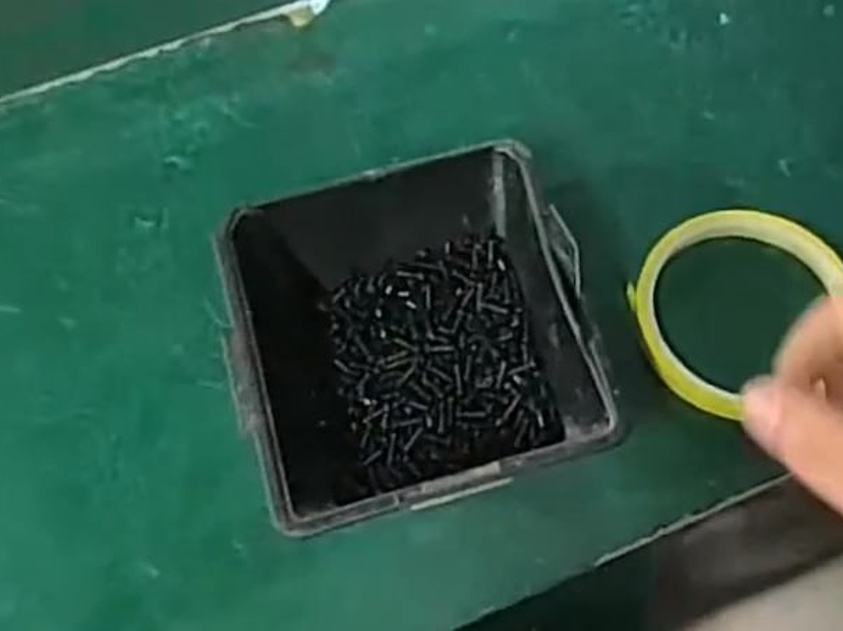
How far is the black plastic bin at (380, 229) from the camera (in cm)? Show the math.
Endpoints: (227, 374), (580, 286)
True span ≈ 13.5 cm
Span in pixels = sqrt((580 - 227)^2 + (374 - 286)^2) = 364 px
Focal length ≈ 930 px
Depth = focal length * true span / span in pixels = 930 * 13.5 / 364 = 34.5 cm
